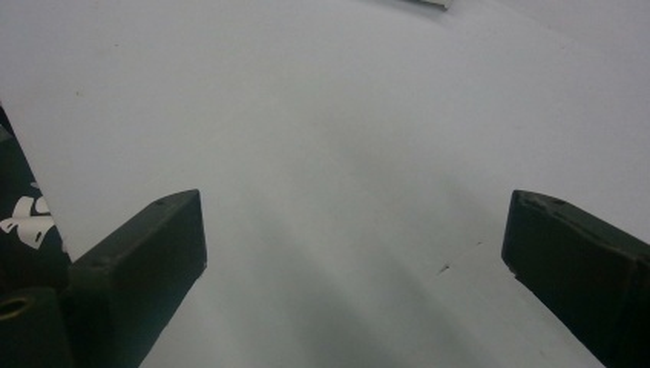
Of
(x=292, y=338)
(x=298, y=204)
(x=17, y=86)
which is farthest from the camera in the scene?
(x=17, y=86)

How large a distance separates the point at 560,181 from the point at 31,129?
27.5 centimetres

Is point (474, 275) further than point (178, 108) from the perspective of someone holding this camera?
No

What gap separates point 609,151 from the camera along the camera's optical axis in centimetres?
15.3

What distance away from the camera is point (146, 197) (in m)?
0.16

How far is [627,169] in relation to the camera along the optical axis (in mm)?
148

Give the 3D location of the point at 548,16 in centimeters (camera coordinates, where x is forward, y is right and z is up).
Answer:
(19.7, 13.3, 9.9)

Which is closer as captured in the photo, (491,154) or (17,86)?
(491,154)

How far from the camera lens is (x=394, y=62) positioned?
18.9 cm

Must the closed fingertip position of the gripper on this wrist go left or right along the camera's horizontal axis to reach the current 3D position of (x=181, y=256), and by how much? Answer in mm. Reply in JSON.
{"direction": "left", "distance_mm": 46}

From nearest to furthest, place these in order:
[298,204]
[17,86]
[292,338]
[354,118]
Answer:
1. [292,338]
2. [298,204]
3. [354,118]
4. [17,86]

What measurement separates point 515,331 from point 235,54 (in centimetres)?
19.9

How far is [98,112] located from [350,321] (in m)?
0.18

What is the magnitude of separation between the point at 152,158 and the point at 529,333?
7.25 inches

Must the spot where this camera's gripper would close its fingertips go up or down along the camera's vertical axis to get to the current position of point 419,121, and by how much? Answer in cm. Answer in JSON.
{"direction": "up", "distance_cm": 3.8}

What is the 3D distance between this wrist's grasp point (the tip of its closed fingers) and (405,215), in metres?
0.04

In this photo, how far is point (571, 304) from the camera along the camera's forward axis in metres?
0.07

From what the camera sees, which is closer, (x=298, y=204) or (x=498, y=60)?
(x=298, y=204)

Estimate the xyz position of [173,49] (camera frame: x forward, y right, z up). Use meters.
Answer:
(0.209, -0.095, 0.084)

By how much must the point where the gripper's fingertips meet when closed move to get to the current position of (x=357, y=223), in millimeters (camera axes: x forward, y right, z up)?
(34, 6, -11)

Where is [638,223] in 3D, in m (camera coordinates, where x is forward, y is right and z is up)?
(0.137, 0.130, -0.016)

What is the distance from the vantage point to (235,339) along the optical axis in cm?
12.8

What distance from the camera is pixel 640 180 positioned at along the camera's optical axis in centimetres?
14.5

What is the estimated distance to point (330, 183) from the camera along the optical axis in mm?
157

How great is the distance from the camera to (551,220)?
75 mm

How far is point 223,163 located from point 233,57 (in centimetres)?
7.5

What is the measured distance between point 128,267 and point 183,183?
105 mm
